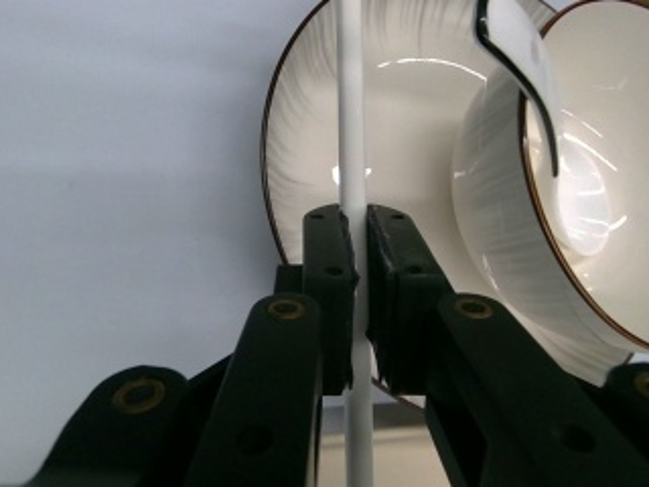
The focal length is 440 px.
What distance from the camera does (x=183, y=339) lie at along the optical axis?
0.149 metres

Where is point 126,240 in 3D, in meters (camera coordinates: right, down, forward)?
(-0.067, -0.001, 0.149)

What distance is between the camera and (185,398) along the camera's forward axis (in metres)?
0.060

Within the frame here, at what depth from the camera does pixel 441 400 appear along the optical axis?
7.6 centimetres

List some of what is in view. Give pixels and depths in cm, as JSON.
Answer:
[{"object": "thin white stick", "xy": [351, 122], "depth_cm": 11.5}, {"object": "bowl", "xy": [643, 203], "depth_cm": 17.5}]

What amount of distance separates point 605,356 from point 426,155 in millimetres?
109

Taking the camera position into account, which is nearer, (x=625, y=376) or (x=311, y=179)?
(x=625, y=376)

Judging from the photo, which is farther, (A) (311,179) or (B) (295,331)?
(A) (311,179)

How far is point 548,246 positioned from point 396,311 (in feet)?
0.195

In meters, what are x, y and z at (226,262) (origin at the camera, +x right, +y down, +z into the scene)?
(-0.035, 0.007, 0.159)

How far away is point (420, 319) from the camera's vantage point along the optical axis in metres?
0.079

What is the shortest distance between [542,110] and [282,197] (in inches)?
3.23

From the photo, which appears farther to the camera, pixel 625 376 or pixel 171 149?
pixel 171 149

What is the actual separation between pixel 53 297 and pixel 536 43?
0.516 ft

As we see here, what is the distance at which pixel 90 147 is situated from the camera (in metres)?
0.151

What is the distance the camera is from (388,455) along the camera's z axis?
16.2 centimetres

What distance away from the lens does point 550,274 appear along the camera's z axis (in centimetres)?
12.0

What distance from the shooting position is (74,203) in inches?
5.73
